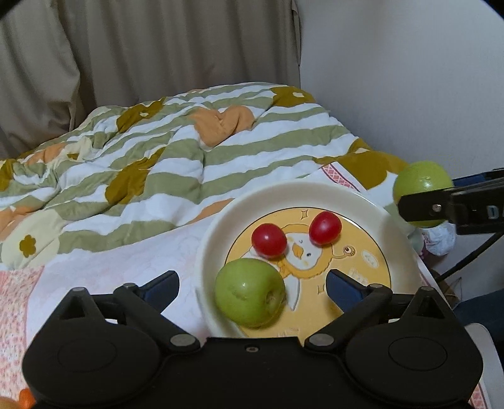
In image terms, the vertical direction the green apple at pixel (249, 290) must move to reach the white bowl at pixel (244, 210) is up.
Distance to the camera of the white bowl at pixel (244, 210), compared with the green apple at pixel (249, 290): farther.
